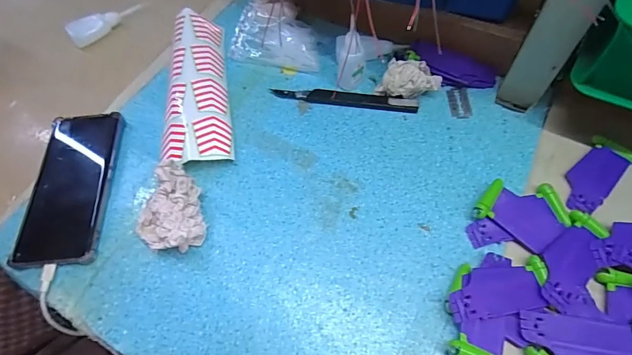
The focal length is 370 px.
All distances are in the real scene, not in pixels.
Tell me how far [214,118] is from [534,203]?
323 millimetres

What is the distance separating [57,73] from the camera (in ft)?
1.520

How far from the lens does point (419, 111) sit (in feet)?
1.333

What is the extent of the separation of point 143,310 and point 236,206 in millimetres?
120

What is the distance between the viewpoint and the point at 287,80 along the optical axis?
17.33 inches

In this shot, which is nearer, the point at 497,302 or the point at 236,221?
the point at 497,302

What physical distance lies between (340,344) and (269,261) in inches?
3.67

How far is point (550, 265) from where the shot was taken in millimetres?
306

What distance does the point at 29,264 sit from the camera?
34.8cm

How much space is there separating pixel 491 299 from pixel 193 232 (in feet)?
0.843

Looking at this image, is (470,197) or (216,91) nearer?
(470,197)

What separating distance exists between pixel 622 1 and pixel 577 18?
0.035 meters

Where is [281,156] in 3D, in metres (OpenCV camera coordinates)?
(-0.036, -0.022, 0.392)

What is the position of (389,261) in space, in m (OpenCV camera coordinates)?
(0.065, 0.075, 0.331)

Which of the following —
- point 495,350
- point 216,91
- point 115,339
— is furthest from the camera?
point 216,91

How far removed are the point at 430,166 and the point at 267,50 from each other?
23.3 cm

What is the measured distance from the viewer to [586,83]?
31.9 cm

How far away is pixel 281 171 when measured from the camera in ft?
1.259

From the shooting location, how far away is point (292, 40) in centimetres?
42.5

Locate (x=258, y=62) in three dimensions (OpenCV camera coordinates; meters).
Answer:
(-0.070, -0.139, 0.453)

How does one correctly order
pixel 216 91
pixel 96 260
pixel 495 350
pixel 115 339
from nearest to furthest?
pixel 495 350 → pixel 115 339 → pixel 96 260 → pixel 216 91

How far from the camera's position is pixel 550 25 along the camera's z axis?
12.84 inches

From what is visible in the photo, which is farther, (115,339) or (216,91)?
(216,91)
